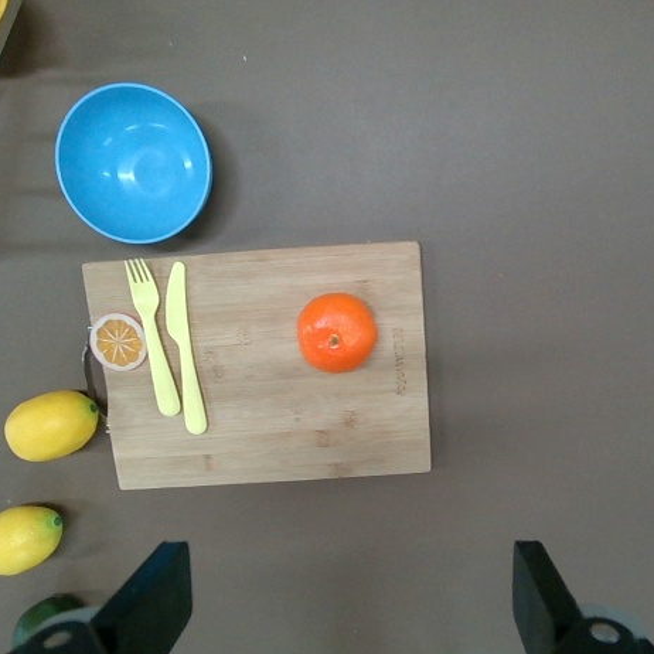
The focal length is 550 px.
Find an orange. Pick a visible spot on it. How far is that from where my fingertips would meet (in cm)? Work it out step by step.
Where the fingertips would meet: pixel (353, 553), depth ≈ 16.4 cm
Orange: pixel (337, 329), depth ≈ 49.3 cm
Ahead = object depth − fingertip depth = 49.3 − 16.4 = 32.9 cm
Right of the fingertips ≈ -3.5 cm
Down from the fingertips ≈ -7.7 cm
Straight-line distance = √(ahead² + right² + down²) = √(32.9² + (-3.5)² + (-7.7)²) = 34.0 cm
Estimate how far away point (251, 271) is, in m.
0.534
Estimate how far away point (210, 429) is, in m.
0.563
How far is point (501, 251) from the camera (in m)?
0.547
